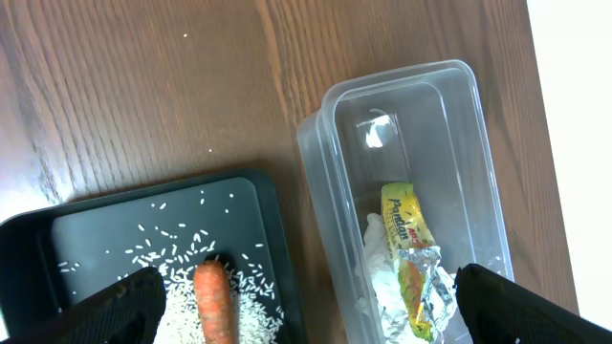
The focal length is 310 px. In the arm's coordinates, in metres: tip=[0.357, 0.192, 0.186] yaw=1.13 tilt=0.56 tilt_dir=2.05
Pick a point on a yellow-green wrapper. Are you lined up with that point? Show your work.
Yellow-green wrapper: at (411, 248)
Where the gripper would land: (228, 206)
Error right in the image ~ 0.163 m
Error up in the image ~ -0.040 m
Image right, in the arm's axes = (cos(yaw), sin(yaw)) = (cos(1.13), sin(1.13)) = (0.427, 0.904)
Image up, in the arm's axes = (-sin(yaw), cos(yaw)) = (-0.904, 0.427)
Move = error right * image right + error up * image up = 0.163 * (0.427, 0.904) + (-0.040) * (-0.904, 0.427) = (0.106, 0.130) m
Target = tip + move = (0.357, 0.192) + (0.106, 0.130) = (0.463, 0.322) m
Length of the move = sqrt(0.106**2 + 0.130**2) = 0.168 m
Lined up (within 0.02 m)? 0.168 >= 0.02, so no
